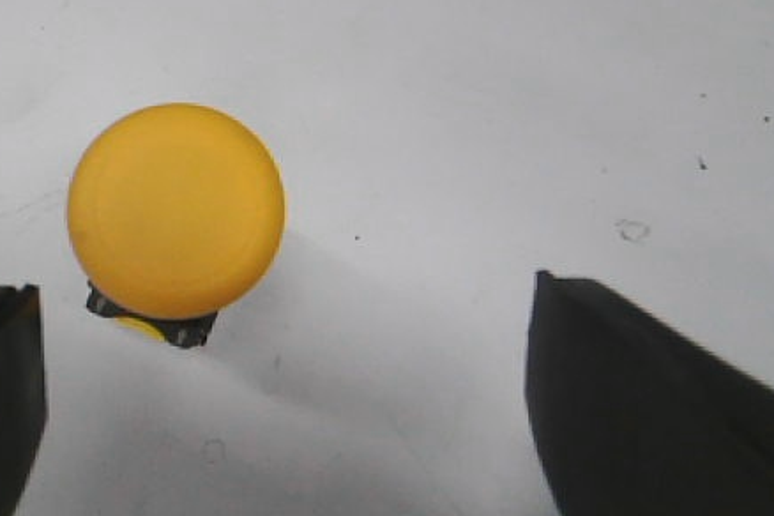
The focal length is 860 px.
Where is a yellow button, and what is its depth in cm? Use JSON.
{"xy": [175, 211], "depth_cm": 15.2}
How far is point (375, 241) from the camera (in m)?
0.233
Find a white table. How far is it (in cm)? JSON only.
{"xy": [460, 18], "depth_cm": 25.5}
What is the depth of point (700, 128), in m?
0.254
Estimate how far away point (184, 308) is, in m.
0.150
